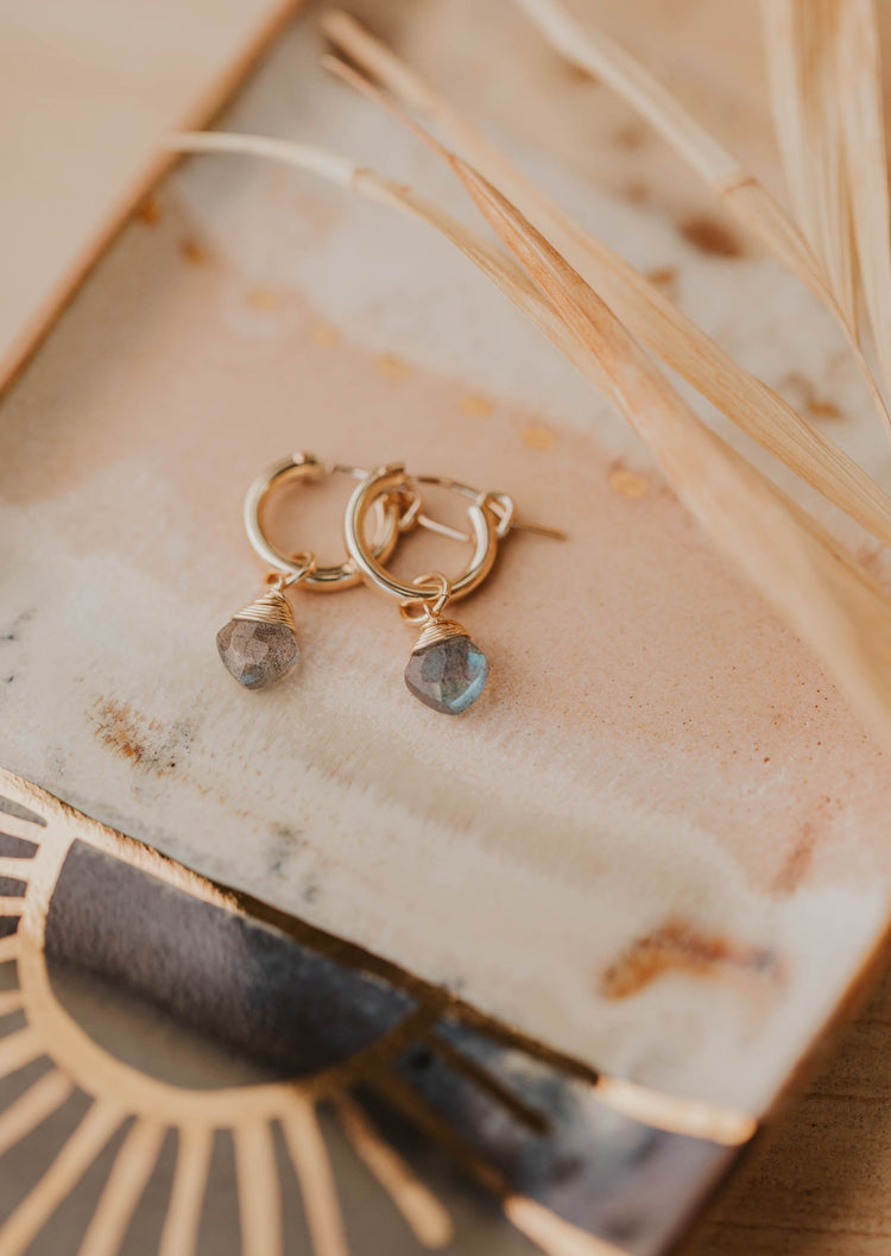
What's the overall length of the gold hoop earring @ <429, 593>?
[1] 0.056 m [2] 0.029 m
[2]
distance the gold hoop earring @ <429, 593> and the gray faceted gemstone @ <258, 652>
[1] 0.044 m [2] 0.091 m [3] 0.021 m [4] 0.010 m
[3]
